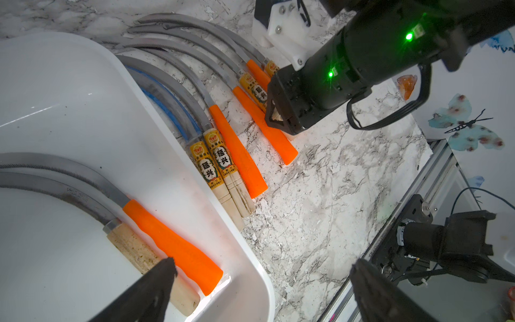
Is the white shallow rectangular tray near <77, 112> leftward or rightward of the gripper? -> Left.
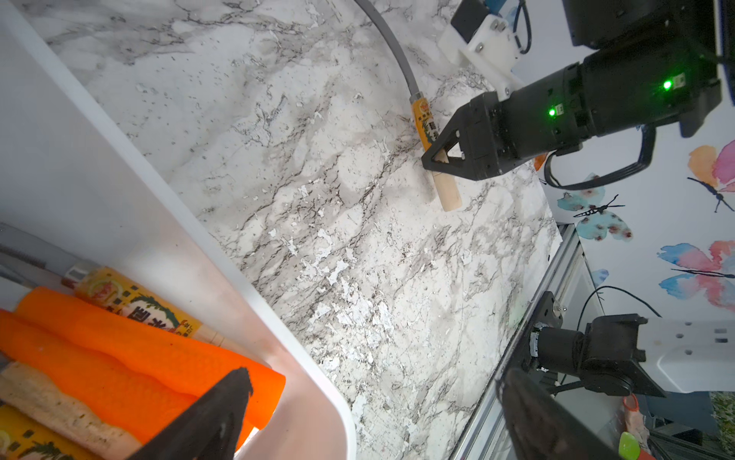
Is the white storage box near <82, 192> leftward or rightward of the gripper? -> Left.
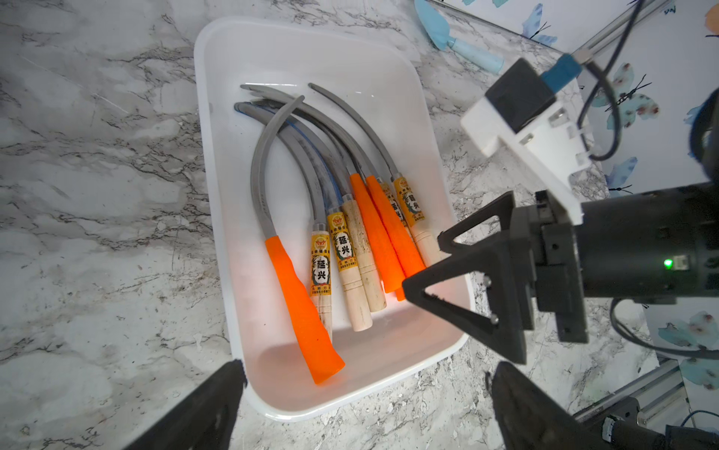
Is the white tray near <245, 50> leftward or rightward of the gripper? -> Left.
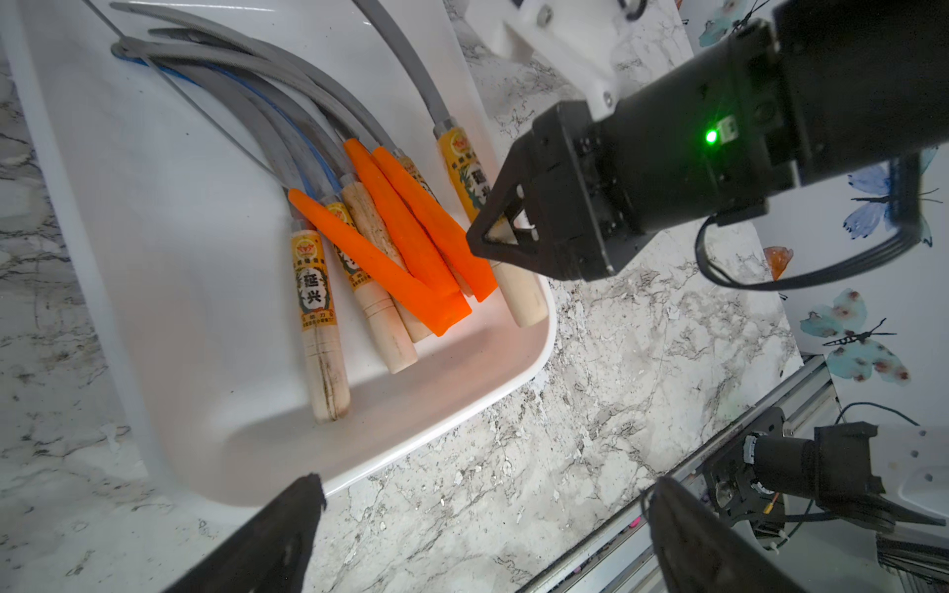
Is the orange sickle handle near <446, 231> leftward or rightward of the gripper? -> Left.
